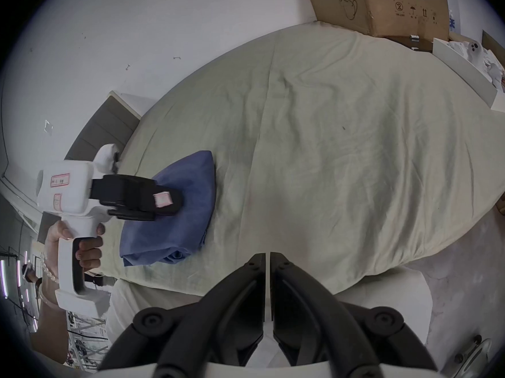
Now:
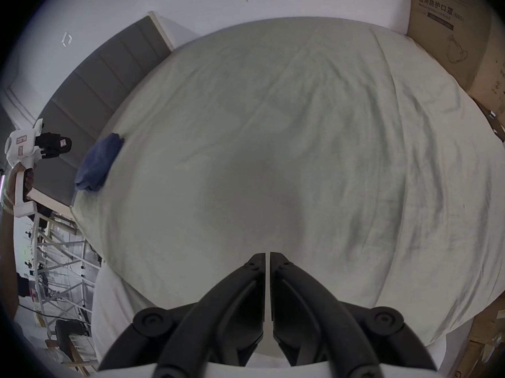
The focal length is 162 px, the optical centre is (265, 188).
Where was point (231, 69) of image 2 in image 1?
[172, 125]
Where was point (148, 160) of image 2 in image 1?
hidden
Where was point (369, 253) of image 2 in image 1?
[232, 199]
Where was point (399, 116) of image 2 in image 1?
[264, 102]
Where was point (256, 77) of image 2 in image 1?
[183, 126]
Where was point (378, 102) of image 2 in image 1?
[249, 102]
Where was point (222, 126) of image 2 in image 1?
[166, 165]
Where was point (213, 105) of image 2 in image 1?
[162, 155]
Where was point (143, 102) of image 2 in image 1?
[127, 167]
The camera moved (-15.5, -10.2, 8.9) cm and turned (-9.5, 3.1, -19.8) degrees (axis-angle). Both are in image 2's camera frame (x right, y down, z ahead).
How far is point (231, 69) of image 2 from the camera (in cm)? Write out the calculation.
In image 1: (172, 125)
Lens distortion: too large to triangulate
Depth by eye ≈ 30.9 cm
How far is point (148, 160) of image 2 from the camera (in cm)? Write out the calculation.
In image 1: hidden, so can't triangulate
Depth by eye ≈ 24.7 cm
